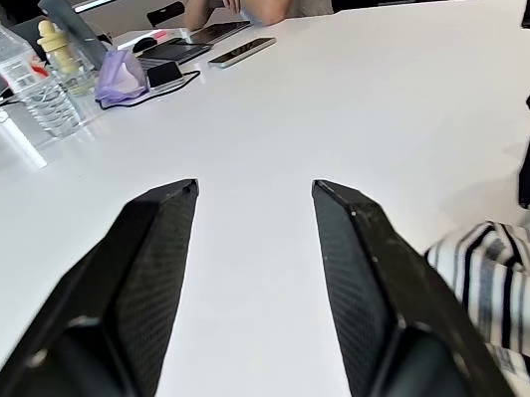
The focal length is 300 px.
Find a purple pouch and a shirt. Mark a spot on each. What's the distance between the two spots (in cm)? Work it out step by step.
Purple pouch: pixel (123, 79), depth ≈ 65.6 cm
Shirt: pixel (511, 269), depth ≈ 15.7 cm
Difference across the image ≈ 50.9 cm
Depth difference = 65.6 − 15.7 = 49.9 cm
Total distance = √(difference across the image² + depth difference²) = √(50.9² + 49.9²) = 71.3 cm
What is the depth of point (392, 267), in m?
0.059
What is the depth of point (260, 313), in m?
0.199
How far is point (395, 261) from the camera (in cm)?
6.0
